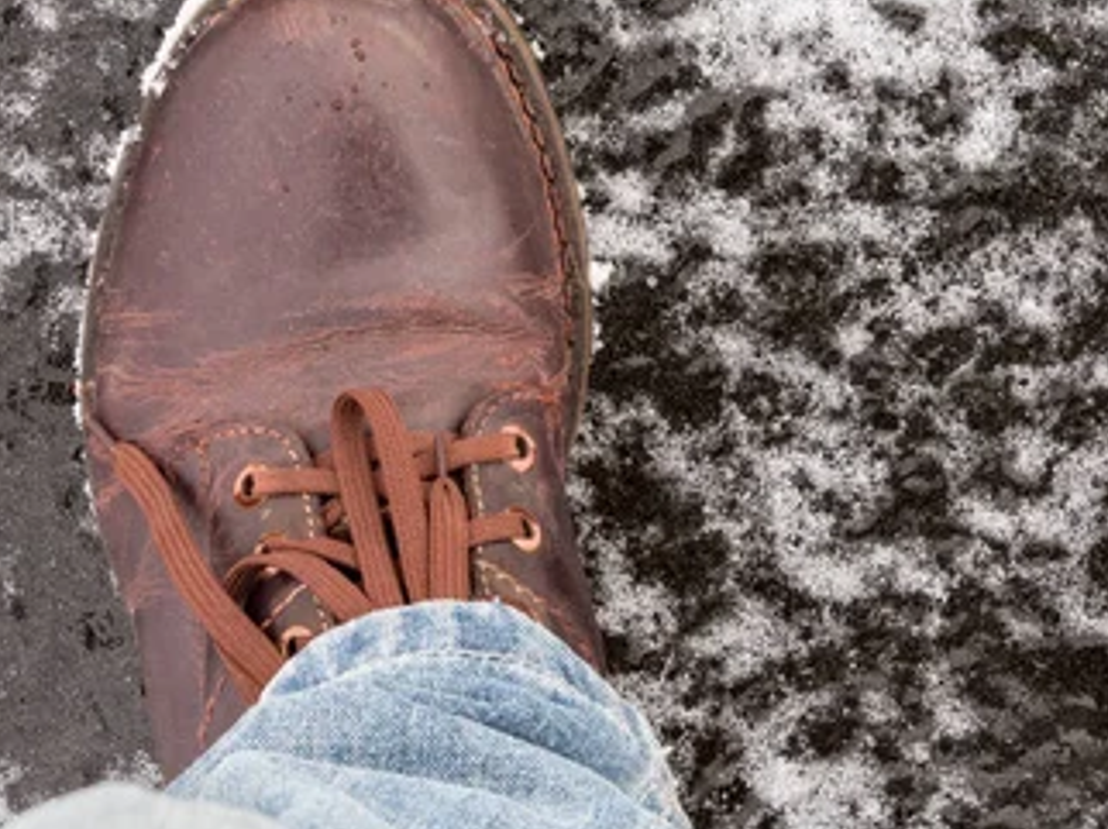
The estimated depth of the brown leather boot at (335, 325) from the camera is 594 mm.
From where the picture was taken, the brown shoelace at (359, 507) is about 576 mm away.
In the real scene, the brown leather boot at (335, 325) and the brown shoelace at (359, 507) are separated by 43 mm, point to point.
